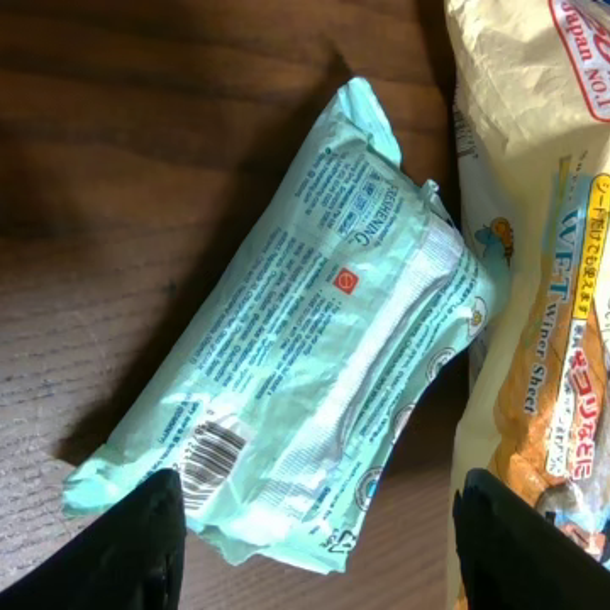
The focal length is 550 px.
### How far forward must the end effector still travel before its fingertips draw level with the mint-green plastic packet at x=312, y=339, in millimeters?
47 mm

